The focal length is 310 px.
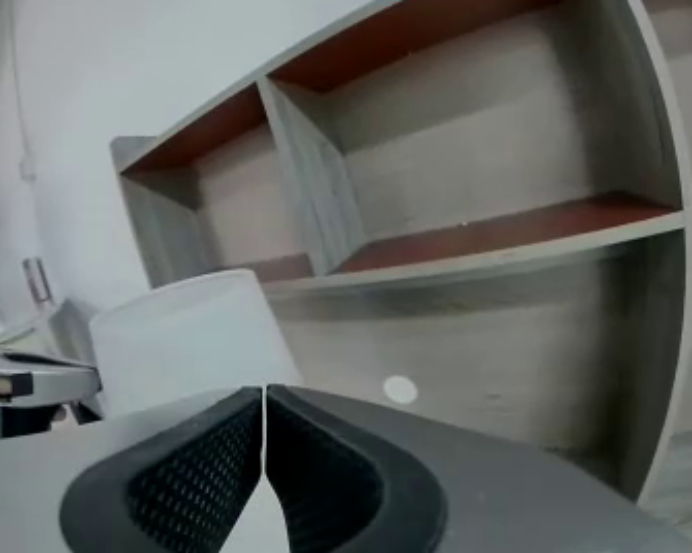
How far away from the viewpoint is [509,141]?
31.5 centimetres

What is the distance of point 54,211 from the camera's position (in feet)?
2.66

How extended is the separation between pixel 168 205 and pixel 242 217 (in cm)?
13.8

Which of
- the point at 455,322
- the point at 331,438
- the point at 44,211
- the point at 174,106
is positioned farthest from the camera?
the point at 44,211

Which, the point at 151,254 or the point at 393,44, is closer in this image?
the point at 393,44

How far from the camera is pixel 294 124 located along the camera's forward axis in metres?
0.29

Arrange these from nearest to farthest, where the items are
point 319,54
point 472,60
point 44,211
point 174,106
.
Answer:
point 319,54
point 472,60
point 174,106
point 44,211

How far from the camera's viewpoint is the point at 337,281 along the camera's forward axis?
30.1 centimetres

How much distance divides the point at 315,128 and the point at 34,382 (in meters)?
0.37

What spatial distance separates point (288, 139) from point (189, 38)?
0.37m

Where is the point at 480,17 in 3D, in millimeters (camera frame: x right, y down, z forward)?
(149, -249, 249)

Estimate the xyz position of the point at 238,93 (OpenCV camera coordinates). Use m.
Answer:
(-0.106, -0.189, 0.275)

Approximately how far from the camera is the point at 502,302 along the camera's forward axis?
1.235 ft

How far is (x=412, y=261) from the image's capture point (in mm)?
283

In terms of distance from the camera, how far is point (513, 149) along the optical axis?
0.32 metres

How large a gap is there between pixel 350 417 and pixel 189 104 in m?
0.56

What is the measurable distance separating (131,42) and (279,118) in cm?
54.2

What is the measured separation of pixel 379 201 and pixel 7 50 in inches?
78.08

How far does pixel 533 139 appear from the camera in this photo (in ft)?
1.00

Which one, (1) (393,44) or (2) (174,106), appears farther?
(2) (174,106)

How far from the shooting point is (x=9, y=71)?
0.74m

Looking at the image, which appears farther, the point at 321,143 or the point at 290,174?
the point at 321,143

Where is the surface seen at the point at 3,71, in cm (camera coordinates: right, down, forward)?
(-172.7, -102.2, 77.8)
